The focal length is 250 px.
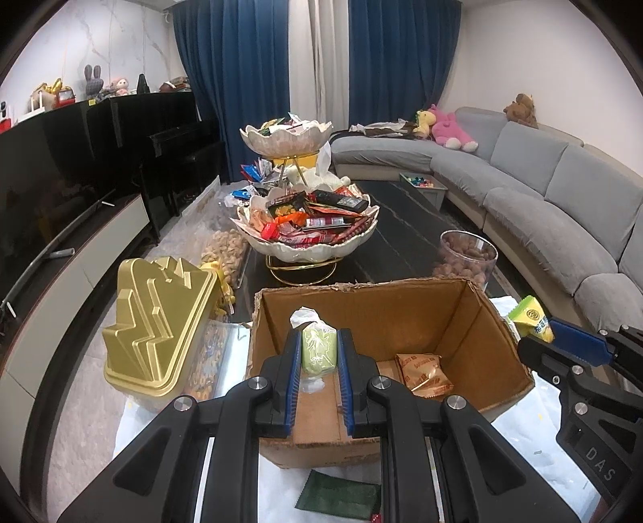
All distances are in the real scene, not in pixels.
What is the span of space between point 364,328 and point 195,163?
5.985ft

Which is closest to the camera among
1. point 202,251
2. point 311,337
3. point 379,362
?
point 311,337

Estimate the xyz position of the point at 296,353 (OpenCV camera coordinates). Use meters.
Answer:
(-0.010, 0.034, 0.102)

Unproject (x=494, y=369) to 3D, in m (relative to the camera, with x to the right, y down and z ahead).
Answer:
(0.180, 0.098, 0.192)

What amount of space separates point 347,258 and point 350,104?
7.403ft

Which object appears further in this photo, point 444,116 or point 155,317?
point 444,116

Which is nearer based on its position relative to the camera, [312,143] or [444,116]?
[312,143]

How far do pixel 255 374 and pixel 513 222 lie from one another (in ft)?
3.808

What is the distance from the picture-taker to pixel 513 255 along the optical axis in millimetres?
903

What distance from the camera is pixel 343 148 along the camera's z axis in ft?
5.434

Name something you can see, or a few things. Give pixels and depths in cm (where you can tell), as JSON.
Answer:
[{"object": "two-tier snack bowl", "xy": [305, 225], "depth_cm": 42.5}, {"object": "open cardboard box", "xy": [382, 317], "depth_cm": 26.6}, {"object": "orange-brown snack packet", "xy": [422, 371], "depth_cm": 26.6}, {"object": "dark green packet", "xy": [340, 493]}, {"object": "pale green wrapped candy", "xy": [319, 352], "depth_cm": 11.5}, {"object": "gold stepped lid", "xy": [157, 322], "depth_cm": 22.8}]

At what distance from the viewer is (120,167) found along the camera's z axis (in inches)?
44.47

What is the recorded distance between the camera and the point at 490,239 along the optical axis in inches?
43.48

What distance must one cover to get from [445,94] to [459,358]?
2937 mm

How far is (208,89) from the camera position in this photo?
1768 millimetres

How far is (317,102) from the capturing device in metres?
1.958

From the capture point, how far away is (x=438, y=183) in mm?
1532

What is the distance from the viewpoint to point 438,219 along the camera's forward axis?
2.253 feet
